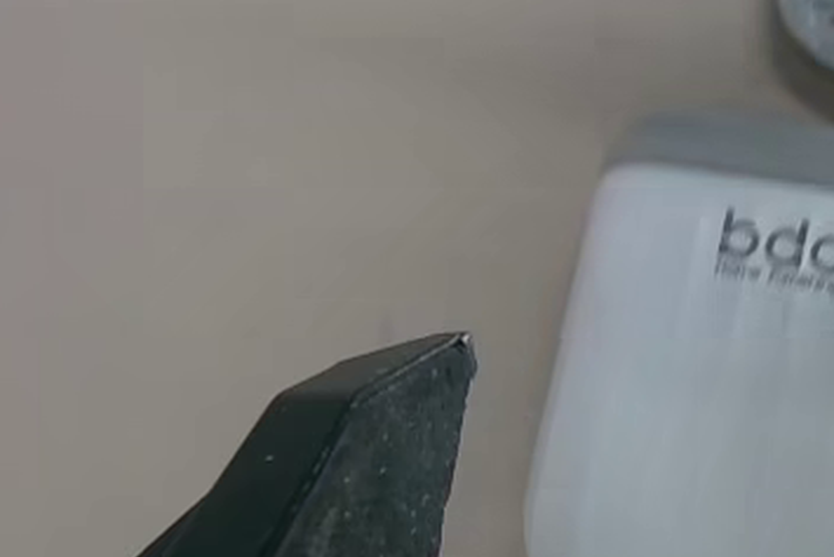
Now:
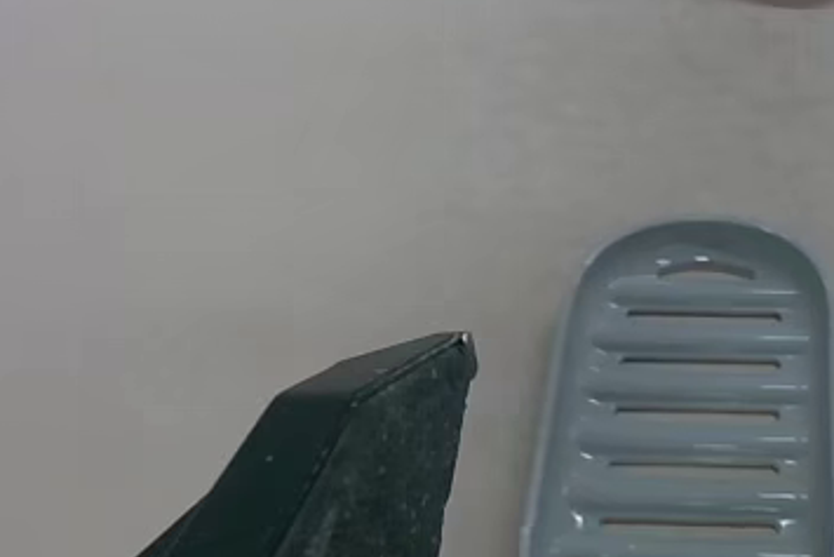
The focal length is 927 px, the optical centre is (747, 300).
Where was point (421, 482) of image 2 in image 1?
on the gripper
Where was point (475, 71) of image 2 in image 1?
out of view
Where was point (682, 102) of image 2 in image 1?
out of view
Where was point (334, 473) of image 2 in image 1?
on the gripper
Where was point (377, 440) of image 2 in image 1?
on the gripper
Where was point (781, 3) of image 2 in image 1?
out of view
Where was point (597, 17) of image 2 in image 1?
out of view
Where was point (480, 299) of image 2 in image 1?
out of view
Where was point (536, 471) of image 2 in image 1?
out of view
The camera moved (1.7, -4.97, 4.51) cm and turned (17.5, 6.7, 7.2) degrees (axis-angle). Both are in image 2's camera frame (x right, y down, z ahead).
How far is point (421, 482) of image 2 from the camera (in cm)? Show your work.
Same point in image 1: it moves with the camera, so can't triangulate
Estimated depth ≈ 8.5 cm
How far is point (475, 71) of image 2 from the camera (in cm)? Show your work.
Same point in image 1: out of view, so can't triangulate
Estimated depth ≈ 24.8 cm
